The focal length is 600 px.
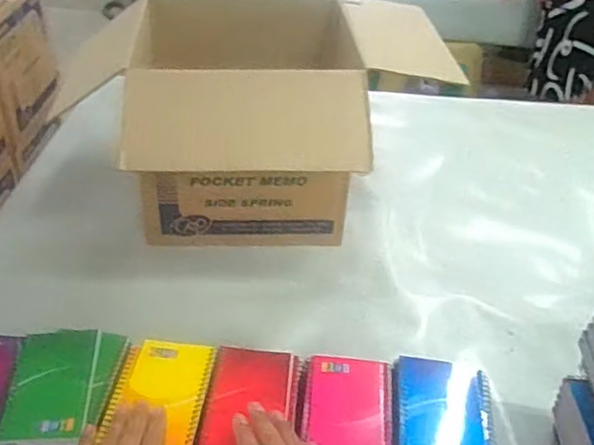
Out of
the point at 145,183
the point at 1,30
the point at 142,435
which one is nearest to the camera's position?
the point at 142,435

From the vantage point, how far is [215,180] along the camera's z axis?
2.832 feet

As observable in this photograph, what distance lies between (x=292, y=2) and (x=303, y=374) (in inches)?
25.42

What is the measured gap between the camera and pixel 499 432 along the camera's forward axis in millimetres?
724

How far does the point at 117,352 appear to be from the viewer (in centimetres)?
65.3

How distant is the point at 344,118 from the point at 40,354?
43.5cm

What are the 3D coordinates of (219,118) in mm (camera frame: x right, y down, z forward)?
(-93, -124, 711)

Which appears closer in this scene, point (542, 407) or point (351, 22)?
point (542, 407)

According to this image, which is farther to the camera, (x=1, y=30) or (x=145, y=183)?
(x=1, y=30)

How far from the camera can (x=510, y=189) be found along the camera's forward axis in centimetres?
112.3

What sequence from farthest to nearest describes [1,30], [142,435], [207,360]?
[1,30] → [207,360] → [142,435]

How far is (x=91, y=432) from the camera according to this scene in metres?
0.537

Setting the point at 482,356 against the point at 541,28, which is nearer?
the point at 482,356

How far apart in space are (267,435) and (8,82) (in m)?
1.125

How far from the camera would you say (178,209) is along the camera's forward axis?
2.898ft

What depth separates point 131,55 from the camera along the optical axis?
0.980 m

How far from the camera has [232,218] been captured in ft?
2.968

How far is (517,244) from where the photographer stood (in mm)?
1030

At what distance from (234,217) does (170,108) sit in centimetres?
24.8

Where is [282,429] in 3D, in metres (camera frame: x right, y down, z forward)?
(-0.014, 0.184, 0.540)

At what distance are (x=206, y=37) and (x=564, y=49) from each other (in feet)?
4.479

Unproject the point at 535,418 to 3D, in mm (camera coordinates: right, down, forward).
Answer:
(276, 227, 726)

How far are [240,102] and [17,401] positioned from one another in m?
0.407
